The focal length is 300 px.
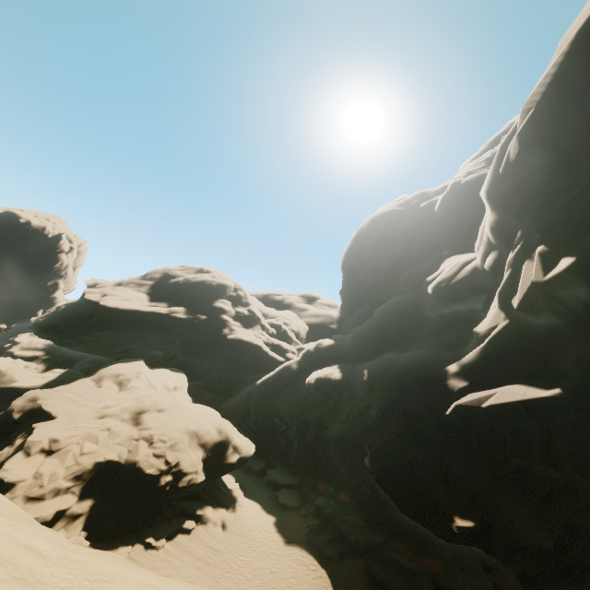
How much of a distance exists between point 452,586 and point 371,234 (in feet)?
203

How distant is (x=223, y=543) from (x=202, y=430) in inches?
293

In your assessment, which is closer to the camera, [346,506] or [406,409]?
[406,409]

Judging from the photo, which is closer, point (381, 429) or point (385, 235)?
point (381, 429)

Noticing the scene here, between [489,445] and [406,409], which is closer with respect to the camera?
[489,445]

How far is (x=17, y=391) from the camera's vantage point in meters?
43.7

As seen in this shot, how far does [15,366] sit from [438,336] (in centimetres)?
6185

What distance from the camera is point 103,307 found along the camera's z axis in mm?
33875

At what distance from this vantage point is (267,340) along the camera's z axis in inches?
2088

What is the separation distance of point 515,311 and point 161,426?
24903 millimetres

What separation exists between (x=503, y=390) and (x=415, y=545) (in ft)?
44.8

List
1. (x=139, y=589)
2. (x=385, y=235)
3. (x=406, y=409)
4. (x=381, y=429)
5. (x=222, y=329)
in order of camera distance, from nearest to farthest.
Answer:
1. (x=139, y=589)
2. (x=406, y=409)
3. (x=381, y=429)
4. (x=222, y=329)
5. (x=385, y=235)

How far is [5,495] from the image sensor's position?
1487 centimetres

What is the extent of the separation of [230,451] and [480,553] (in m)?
20.0

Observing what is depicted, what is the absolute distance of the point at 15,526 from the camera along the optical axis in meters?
3.83

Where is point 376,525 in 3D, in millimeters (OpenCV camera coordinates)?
(6426, 18188, 23234)

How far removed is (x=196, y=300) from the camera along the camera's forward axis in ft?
144

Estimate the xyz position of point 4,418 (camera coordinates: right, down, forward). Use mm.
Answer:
(-20566, 8702, 20859)

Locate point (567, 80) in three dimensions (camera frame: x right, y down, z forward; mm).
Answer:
(13527, -10643, 14648)

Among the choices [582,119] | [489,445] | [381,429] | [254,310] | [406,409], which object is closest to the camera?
[582,119]

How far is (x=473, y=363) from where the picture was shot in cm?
2106

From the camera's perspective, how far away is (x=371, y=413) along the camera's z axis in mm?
28219

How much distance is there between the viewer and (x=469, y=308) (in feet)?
97.9
